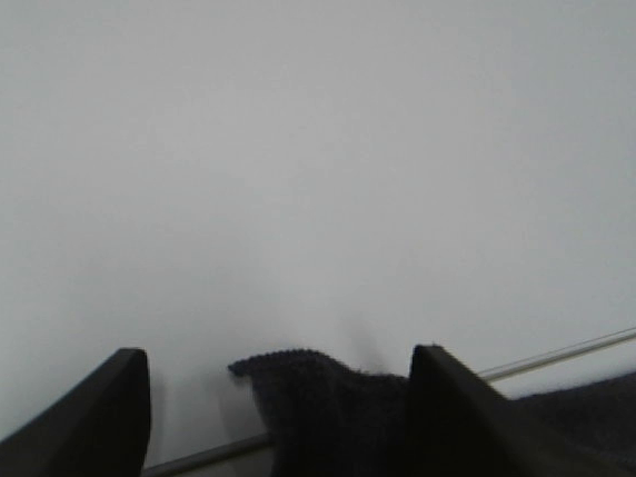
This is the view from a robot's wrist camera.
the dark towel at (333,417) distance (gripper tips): 0.03m
